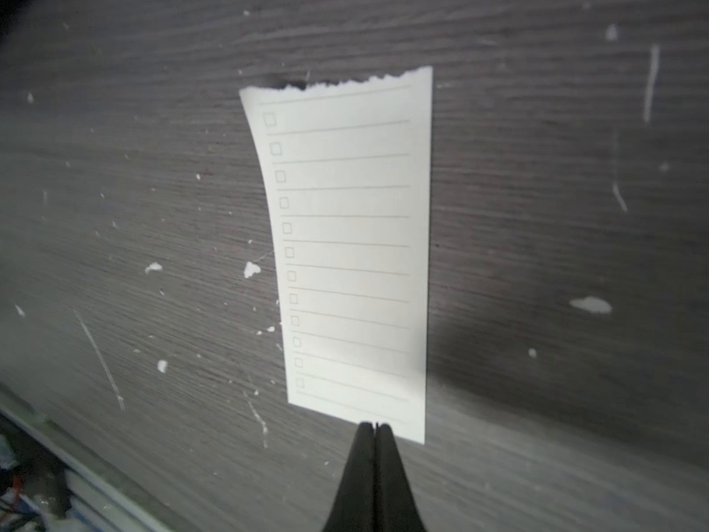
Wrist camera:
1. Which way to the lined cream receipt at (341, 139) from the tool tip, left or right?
left
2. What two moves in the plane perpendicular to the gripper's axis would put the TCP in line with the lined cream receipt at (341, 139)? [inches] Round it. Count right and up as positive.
-1, 3
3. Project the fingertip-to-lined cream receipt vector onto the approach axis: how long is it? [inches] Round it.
2
